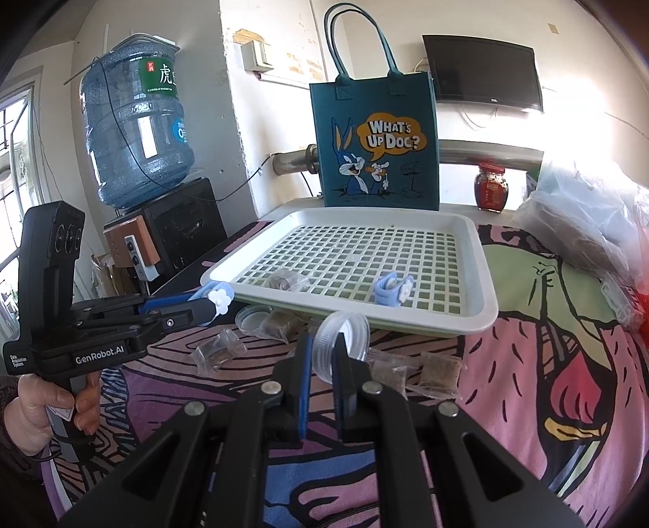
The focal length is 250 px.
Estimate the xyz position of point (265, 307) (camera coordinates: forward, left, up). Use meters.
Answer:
(0.262, 0.060, -0.035)

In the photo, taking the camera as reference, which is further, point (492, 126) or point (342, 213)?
point (492, 126)

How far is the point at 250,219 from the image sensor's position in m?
0.617

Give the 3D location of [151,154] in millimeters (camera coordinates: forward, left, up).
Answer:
(379, 348, 244)

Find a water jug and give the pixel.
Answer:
(134, 126)

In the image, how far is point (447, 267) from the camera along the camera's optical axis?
0.875 ft

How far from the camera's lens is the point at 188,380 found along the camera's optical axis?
0.192 metres

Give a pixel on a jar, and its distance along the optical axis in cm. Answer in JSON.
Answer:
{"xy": [492, 187], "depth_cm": 41.2}

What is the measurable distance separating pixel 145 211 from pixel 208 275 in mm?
255

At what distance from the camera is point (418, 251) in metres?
0.307

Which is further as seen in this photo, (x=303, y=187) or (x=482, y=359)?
(x=303, y=187)

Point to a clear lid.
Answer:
(345, 331)

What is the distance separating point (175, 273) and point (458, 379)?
52.1 cm

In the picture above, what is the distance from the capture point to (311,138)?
0.812 metres

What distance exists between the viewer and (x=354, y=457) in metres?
0.125

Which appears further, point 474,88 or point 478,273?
point 474,88

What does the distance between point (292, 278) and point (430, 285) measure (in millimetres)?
146

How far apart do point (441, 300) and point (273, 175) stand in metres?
0.572

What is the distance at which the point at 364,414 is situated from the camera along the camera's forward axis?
0.072 meters

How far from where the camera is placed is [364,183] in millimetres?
502
